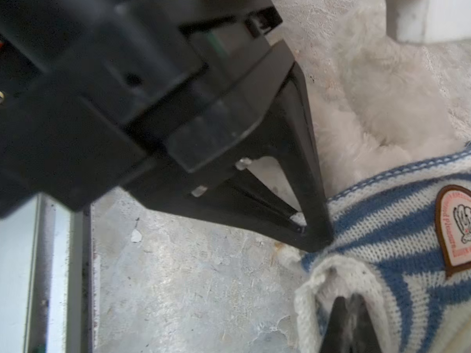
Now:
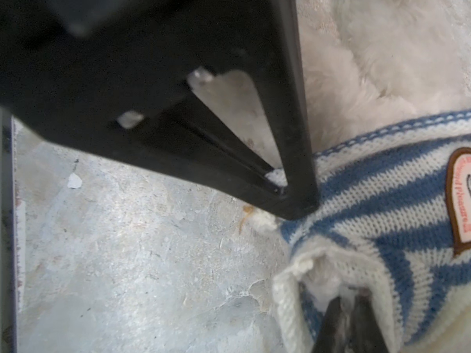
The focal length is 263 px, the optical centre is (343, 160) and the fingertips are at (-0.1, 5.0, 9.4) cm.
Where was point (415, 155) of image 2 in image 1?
[408, 193]
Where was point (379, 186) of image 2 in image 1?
[380, 220]
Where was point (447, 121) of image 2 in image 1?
[429, 166]
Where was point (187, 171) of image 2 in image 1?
[234, 220]
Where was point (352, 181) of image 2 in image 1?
[358, 217]
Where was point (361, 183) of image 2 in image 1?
[365, 219]
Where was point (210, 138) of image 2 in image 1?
[249, 192]
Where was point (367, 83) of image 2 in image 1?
[368, 136]
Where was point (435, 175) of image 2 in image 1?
[426, 209]
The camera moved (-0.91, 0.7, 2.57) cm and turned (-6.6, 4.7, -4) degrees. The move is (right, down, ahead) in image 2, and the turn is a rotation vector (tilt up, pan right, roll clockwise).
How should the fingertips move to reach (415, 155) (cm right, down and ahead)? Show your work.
Same point in image 1: (408, 193)
Lens distortion: small
Without the rotation = (408, 193) rotated by (6.6, -4.7, 4) degrees = (384, 166)
Shift in x = 384 - 415 = -31 px
Pixels from centre = 384 - 343 = 41 px
Depth = (focal length × move right - pixels from centre × move ahead) / shift = (263 × (-0.91) - 41 × 2.57) / (-31) = (-239.33 - 105.37) / (-31) = -344.7 / (-31) = 11.1 cm
Right of the camera = (x - centre x) × depth / focal length = (415 - 343) × 11.1 / 263 = 3.0 cm
Down from the camera = (y - centre y) × depth / focal length = (155 - 160) × 11.1 / 263 = -0.2 cm
From the fingertips = (right, down, depth) - fingertips = (3.0, -0.2, 11.1) - (-0.1, 5.0, 9.4) = (3.1, -5.2, 1.7) cm
Between the fingers? no
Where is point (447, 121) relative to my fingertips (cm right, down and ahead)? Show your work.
Same point in image 1: (429, 166)
Lens distortion: small
Without the rotation = (429, 166) rotated by (6.6, -4.7, 4) degrees = (406, 141)
Shift in x = 406 - 447 = -41 px
Pixels from centre = 406 - 343 = 63 px
Depth = (focal length × move right - pixels from centre × move ahead) / shift = (263 × (-0.91) - 63 × 2.57) / (-41) = (-239.33 - 161.91) / (-41) = -401.24 / (-41) = 9.8 cm
Right of the camera = (x - centre x) × depth / focal length = (447 - 343) × 9.8 / 263 = 3.9 cm
Down from the camera = (y - centre y) × depth / focal length = (121 - 160) × 9.8 / 263 = -1.5 cm
From the fingertips = (right, down, depth) - fingertips = (3.9, -1.5, 9.8) - (-0.1, 5.0, 9.4) = (4.0, -6.5, 0.4) cm
Between the fingers? no
